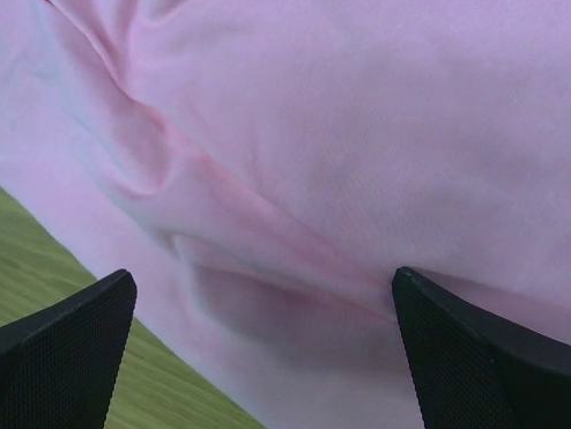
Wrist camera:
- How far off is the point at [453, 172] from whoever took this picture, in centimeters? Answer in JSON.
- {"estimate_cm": 13.6}
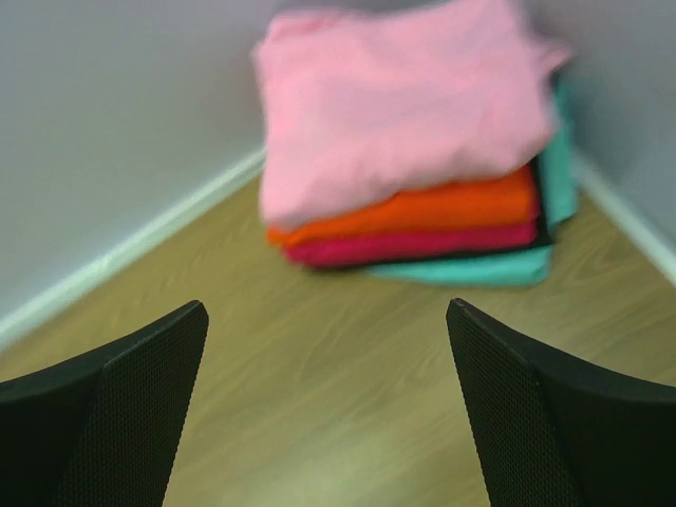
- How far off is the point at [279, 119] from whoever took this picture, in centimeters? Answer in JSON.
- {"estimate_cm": 36.6}
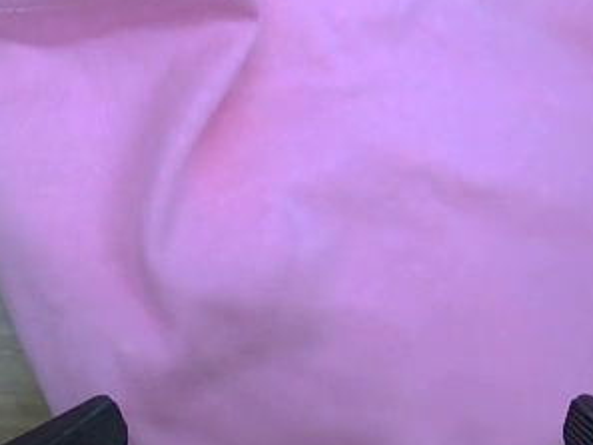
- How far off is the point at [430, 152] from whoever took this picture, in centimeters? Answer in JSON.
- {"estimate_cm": 20.1}
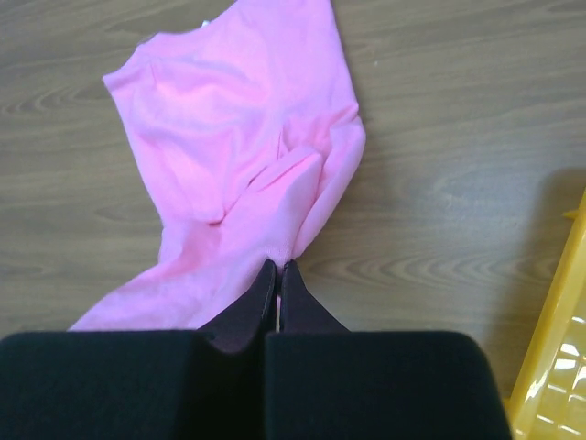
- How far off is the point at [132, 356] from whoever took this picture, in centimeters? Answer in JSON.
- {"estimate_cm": 3.3}
